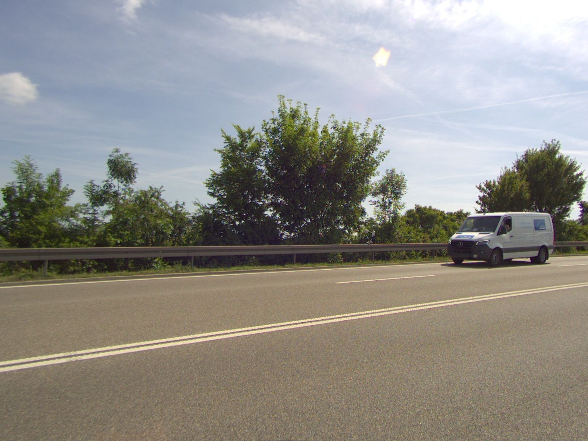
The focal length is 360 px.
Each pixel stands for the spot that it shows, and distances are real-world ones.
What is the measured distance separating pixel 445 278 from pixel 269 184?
28.8 ft

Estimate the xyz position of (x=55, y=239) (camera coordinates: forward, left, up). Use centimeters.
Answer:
(1209, 808, -62)

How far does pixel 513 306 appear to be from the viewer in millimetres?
6952

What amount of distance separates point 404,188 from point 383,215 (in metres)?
1.85

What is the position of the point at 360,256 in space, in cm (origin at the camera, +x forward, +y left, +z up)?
(1848, -339, -177)

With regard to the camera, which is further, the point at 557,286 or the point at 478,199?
the point at 478,199

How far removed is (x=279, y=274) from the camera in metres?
11.0

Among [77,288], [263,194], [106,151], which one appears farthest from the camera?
[263,194]

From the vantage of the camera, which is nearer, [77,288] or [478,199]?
[77,288]

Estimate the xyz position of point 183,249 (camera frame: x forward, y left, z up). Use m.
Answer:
(11.73, 3.60, -0.91)

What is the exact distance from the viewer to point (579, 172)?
28943 millimetres

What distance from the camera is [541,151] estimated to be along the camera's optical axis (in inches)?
1118

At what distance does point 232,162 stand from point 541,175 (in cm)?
2345

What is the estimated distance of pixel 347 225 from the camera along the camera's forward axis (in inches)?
736

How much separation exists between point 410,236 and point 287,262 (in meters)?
9.84

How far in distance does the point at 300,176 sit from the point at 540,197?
68.0ft

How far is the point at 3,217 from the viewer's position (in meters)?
12.9

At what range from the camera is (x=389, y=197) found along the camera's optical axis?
20.6 meters

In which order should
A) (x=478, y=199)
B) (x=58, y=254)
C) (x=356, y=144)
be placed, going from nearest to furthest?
(x=58, y=254), (x=356, y=144), (x=478, y=199)

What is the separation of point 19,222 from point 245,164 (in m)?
8.83

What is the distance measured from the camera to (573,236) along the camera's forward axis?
2999 centimetres

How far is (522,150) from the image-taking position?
98.0 ft

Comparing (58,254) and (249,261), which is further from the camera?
(249,261)
